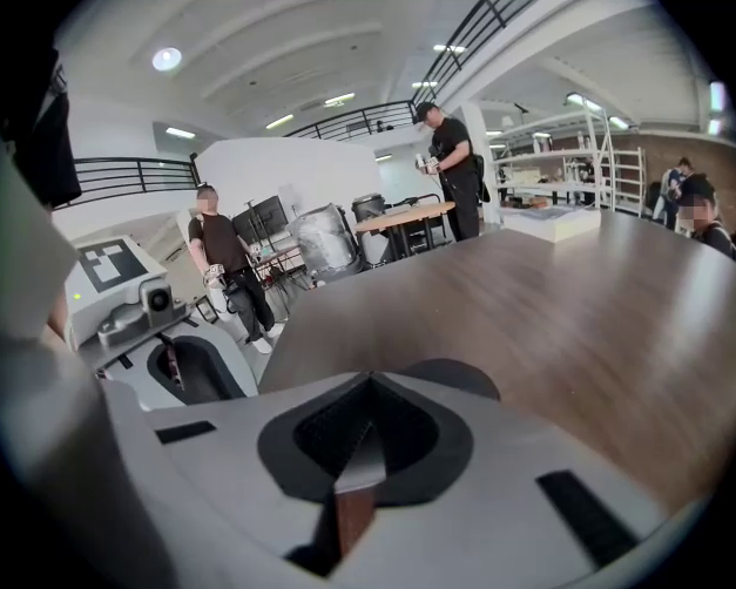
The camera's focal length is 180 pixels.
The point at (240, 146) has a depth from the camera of 2537mm.
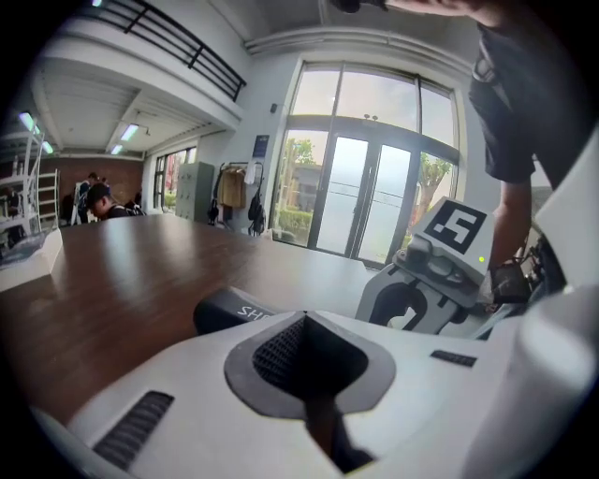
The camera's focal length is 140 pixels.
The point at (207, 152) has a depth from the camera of 2732mm.
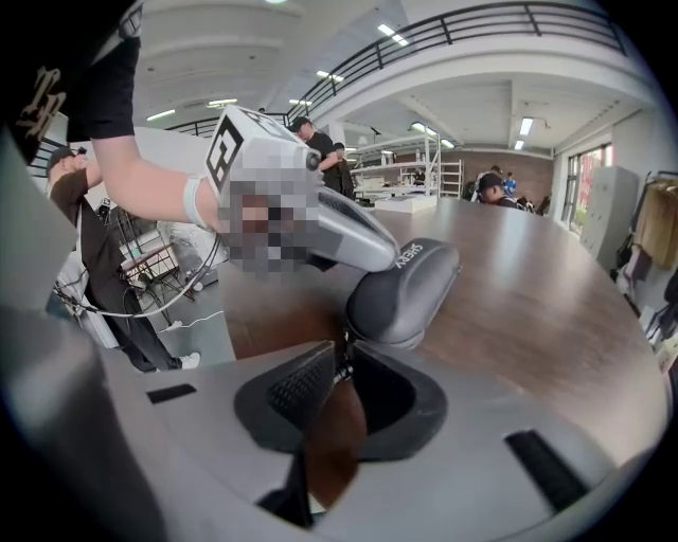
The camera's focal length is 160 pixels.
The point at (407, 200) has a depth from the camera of 544mm.
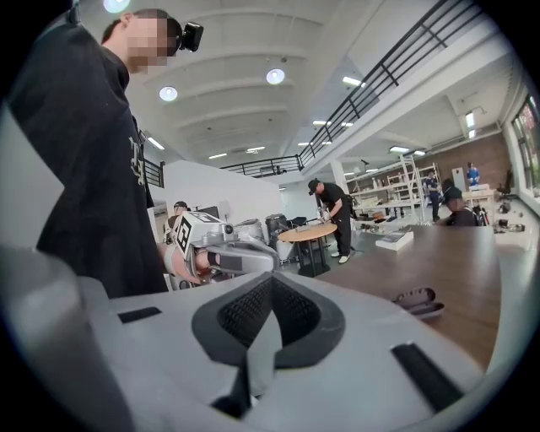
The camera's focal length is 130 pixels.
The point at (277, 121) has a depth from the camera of 6276mm.
